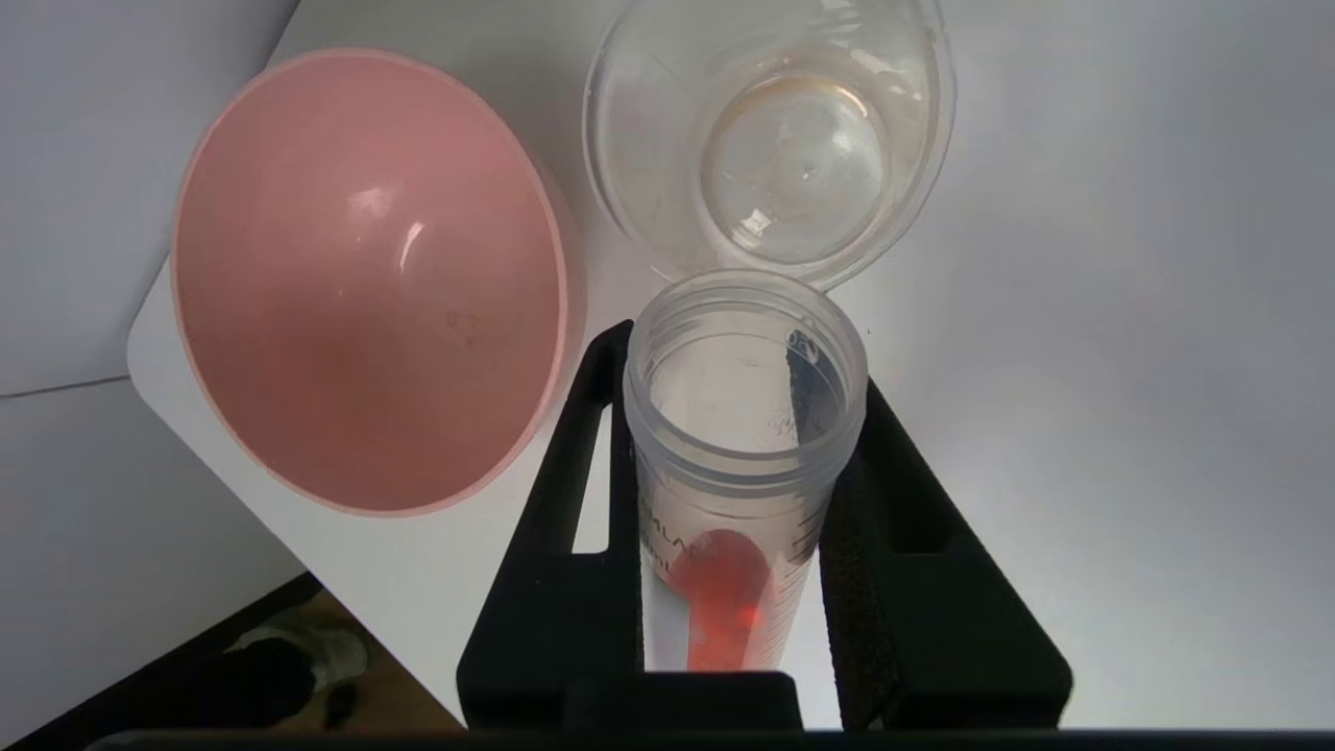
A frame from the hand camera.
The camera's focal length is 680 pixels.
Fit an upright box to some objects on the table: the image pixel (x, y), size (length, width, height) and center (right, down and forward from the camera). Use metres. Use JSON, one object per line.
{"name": "pink bowl", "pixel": [378, 290], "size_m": [0.144, 0.140, 0.075], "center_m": [-0.094, -0.034, 0.252]}

